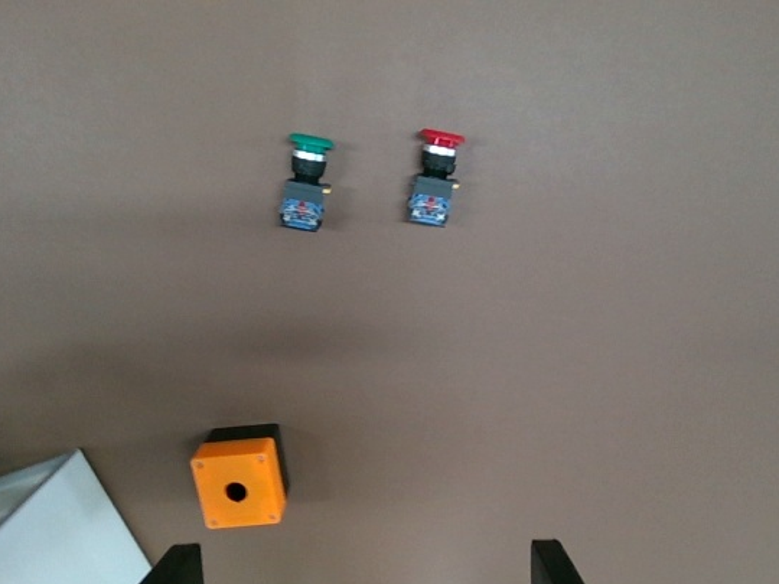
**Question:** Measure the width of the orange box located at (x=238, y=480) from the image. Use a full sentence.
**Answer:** The width across the orange box located at (x=238, y=480) works out to 8.1 centimetres.

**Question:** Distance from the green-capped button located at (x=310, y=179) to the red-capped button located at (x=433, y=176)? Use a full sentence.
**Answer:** From the red-capped button located at (x=433, y=176) to the green-capped button located at (x=310, y=179) it is 10.6 centimetres.

